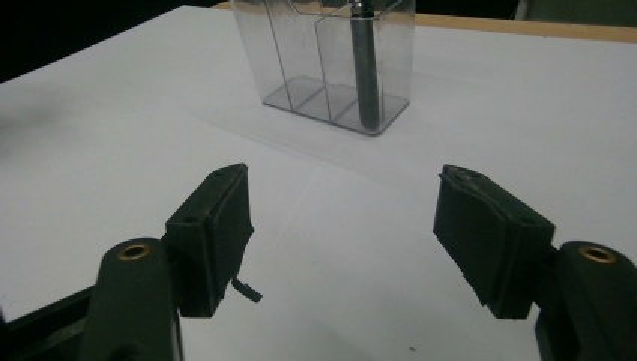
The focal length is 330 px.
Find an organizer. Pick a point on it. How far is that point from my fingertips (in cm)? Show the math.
Where the fingertips would meet: at (343, 199), depth ~ 11.2 cm
Organizer: at (331, 63), depth ~ 22.3 cm
Forward = object depth - fingertip depth = 22.3 - 11.2 = 11.1 cm
Right of the fingertips ~ 0.0 cm
Down from the fingertips ~ -8.6 cm
Total distance = sqrt(forward**2 + right**2 + down**2) = sqrt(11.1**2 + 0.0**2 + (-8.6)**2) = 14.0 cm
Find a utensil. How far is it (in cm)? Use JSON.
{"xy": [365, 71], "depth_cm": 21.0}
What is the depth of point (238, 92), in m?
0.33
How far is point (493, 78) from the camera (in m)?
0.28
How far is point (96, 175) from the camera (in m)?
0.27
